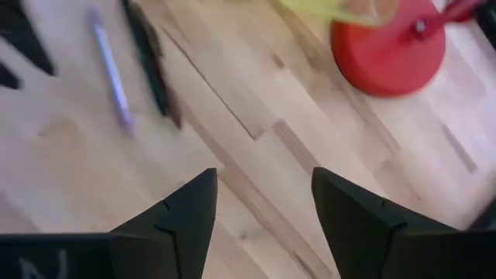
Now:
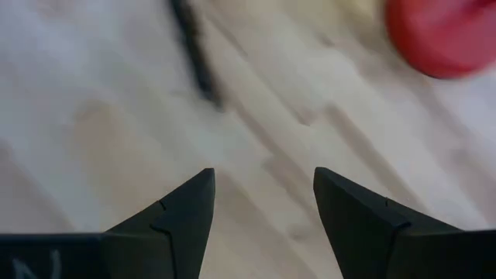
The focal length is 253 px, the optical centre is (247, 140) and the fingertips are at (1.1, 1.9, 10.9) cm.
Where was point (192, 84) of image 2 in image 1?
[154, 102]
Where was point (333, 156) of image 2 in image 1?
[280, 167]
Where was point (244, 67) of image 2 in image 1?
[202, 85]
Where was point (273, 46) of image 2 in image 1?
[229, 66]
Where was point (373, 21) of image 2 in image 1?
[322, 43]
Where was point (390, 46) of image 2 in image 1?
[335, 67]
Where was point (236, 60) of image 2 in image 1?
[193, 78]
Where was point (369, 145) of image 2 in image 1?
[312, 157]
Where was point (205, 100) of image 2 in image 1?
[165, 117]
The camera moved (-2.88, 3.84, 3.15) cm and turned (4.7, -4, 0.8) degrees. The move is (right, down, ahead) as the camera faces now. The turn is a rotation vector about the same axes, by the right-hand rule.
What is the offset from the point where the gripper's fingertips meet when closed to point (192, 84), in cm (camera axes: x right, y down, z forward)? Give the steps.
Same point in image 1: (154, 102)
Lens distortion: small
Corrected for the turn = (154, 102) rotated by (-4.7, 4, -0.8) degrees = (174, 125)
Parallax in y = 125 - 84 = 41 px
Pixels from centre = 125 - 140 = -15 px
Depth = (focal length * move down - pixels from centre * move ahead) / parallax = (253 * 3.84 - (-15) * 3.15) / 41 = (971.52 - (-47.25)) / 41 = 1018.77 / 41 = 24.8 cm
Right of the camera = (x - centre x) * depth / focal length = (192 - 247) * 24.8 / 253 = -5.4 cm
Down from the camera = (y - centre y) * depth / focal length = (84 - 140) * 24.8 / 253 = -5.5 cm
From the fingertips = (right, down, depth) - fingertips = (-5.4, -5.5, 24.8) - (1.1, 1.9, 10.9) = (-6.5, -7.4, 13.9) cm
Between the fingers? no
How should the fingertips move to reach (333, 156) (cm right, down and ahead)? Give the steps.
Same point in image 1: (280, 167)
Lens distortion: small
Corrected for the turn = (280, 167) rotated by (-4.7, 4, -0.8) degrees = (299, 188)
Parallax in x = 299 - 333 = -34 px
Pixels from centre = 299 - 247 = 52 px
Depth = (focal length * move right - pixels from centre * move ahead) / parallax = (253 * (-2.88) - 52 * 3.15) / (-34) = (-728.64 - 163.8) / (-34) = -892.44 / (-34) = 26.2 cm
Right of the camera = (x - centre x) * depth / focal length = (333 - 247) * 26.2 / 253 = 8.9 cm
Down from the camera = (y - centre y) * depth / focal length = (156 - 140) * 26.2 / 253 = 1.7 cm
From the fingertips = (right, down, depth) - fingertips = (8.9, 1.7, 26.2) - (1.1, 1.9, 10.9) = (7.8, -0.2, 15.3) cm
Between the fingers? no
